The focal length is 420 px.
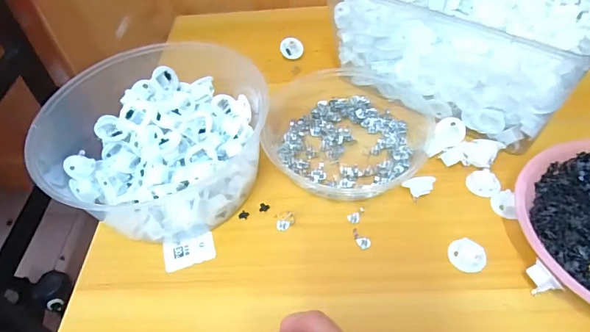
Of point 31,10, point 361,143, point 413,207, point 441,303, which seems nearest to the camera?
point 441,303

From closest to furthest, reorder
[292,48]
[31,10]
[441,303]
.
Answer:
1. [441,303]
2. [292,48]
3. [31,10]

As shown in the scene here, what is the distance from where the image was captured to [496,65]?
405 millimetres

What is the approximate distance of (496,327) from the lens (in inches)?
13.62

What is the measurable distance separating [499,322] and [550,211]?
0.405 ft

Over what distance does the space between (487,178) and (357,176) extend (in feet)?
0.440

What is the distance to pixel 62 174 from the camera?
423mm

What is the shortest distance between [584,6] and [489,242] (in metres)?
0.349

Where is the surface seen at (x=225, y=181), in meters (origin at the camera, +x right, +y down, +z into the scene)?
(-0.072, 0.016, 0.432)

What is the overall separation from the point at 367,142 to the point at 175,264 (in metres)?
0.249

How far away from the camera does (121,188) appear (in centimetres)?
42.0

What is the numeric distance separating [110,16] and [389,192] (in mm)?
620

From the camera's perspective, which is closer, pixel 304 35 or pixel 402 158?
pixel 402 158

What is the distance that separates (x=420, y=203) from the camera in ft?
1.400

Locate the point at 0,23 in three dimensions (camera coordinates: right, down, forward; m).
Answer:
(-0.467, -0.227, 0.658)

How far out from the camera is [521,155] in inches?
18.02

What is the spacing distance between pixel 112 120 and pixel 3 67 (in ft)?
1.129

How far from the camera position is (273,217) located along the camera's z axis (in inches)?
17.03

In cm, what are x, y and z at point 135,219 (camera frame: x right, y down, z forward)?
(-15.6, 5.2, 40.8)

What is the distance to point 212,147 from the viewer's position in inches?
17.47

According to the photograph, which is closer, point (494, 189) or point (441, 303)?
point (441, 303)

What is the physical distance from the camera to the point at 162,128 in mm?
451

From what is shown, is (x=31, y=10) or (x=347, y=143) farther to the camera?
(x=31, y=10)
